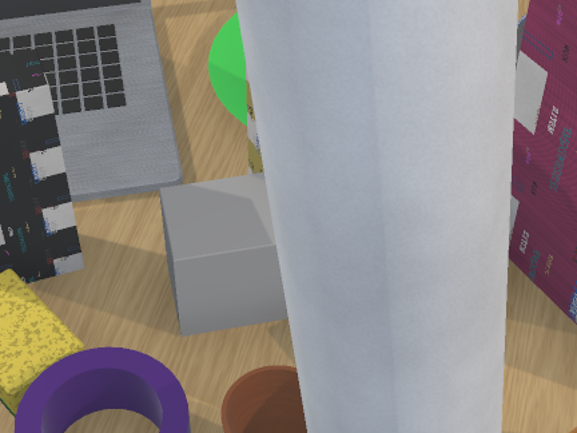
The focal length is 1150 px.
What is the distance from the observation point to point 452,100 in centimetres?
23.7

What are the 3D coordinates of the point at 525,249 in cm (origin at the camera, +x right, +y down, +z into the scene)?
(17.1, 2.4, 84.2)

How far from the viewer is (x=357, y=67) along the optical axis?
0.746 feet

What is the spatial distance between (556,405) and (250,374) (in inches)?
8.86

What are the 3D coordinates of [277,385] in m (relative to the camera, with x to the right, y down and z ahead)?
(-0.007, 0.103, 0.700)

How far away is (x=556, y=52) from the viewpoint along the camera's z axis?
2.362 ft

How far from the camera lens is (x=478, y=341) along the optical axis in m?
0.300

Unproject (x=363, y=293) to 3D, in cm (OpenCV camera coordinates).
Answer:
(1.8, 1.8, 27.7)

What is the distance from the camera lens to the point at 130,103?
96.4cm

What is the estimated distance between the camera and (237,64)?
99.9 centimetres

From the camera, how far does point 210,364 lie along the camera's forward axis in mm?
802

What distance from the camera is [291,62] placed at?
9.20 inches

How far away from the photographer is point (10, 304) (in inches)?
31.20
